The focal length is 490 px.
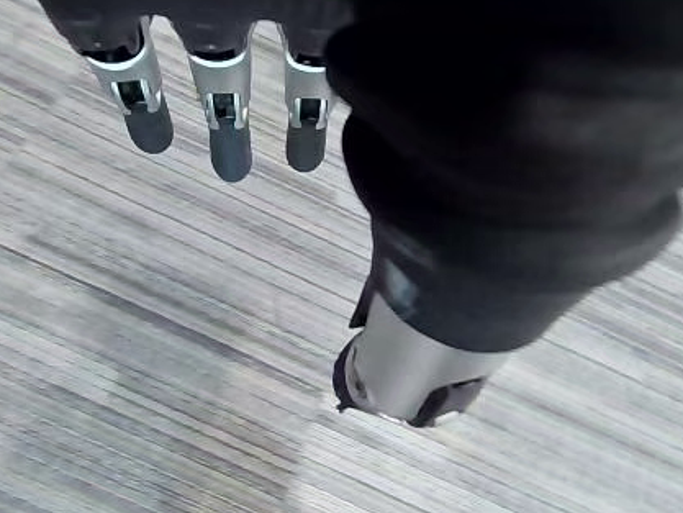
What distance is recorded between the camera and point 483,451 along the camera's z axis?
0.563 meters

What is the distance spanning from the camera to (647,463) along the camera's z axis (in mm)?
619

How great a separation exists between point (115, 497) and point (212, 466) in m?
0.090

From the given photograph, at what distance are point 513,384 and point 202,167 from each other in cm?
43.8

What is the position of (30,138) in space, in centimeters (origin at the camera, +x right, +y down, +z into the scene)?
(-34.2, -13.0, 51.0)

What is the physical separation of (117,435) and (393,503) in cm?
28.3

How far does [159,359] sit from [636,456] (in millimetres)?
551

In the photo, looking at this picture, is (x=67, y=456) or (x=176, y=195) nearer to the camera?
(x=67, y=456)

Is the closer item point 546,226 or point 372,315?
point 546,226

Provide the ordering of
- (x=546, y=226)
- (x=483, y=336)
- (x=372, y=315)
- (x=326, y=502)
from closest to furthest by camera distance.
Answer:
1. (x=546, y=226)
2. (x=483, y=336)
3. (x=372, y=315)
4. (x=326, y=502)

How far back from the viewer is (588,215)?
6.6 centimetres

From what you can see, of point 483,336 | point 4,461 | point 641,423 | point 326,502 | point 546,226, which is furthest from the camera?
point 641,423

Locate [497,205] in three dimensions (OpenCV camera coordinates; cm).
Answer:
(2.0, -0.7, 6.6)

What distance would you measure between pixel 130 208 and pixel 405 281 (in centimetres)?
50.5

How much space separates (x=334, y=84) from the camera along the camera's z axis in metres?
0.071

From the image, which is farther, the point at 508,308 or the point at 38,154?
the point at 38,154

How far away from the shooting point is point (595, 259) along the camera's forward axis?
7.0 cm

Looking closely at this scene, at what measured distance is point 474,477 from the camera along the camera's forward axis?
1.811 ft

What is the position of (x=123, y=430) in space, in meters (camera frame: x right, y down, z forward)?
(-0.207, 0.166, 0.461)

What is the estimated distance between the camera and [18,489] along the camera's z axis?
423 millimetres

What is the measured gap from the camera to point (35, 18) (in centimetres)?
55.1

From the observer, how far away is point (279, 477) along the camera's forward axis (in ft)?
1.615

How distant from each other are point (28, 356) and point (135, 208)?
180 millimetres
